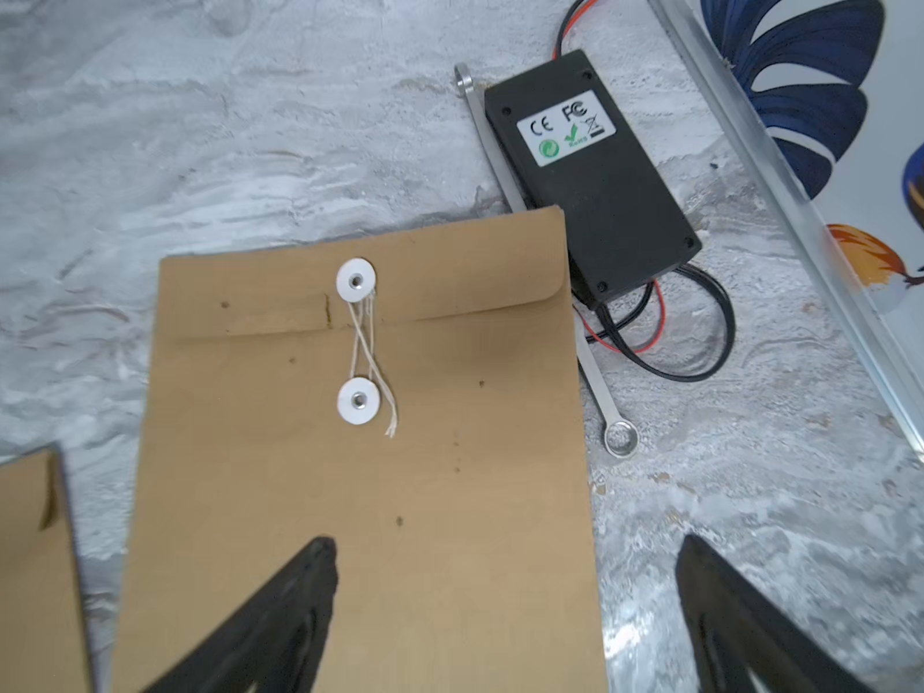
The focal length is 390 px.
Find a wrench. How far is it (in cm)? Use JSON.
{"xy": [617, 440], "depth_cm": 21.9}
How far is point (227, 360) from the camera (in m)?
0.223
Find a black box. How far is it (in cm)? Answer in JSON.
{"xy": [591, 179], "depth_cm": 22.6}
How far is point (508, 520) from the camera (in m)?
0.209
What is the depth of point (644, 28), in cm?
28.2
